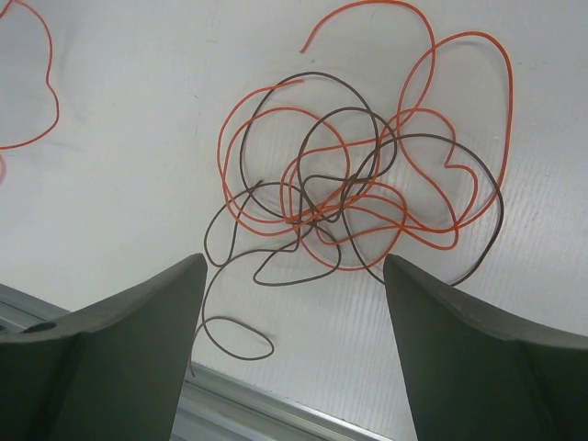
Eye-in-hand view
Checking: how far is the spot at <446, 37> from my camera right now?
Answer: I'd say 22.1 cm.
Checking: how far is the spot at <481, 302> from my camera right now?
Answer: I'd say 9.5 cm.
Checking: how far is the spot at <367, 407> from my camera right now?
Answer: I'd say 26.5 cm.
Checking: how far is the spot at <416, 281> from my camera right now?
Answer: I'd say 11.1 cm.
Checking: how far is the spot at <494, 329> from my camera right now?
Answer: I'd say 7.5 cm.
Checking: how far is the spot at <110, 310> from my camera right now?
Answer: I'd say 8.9 cm.
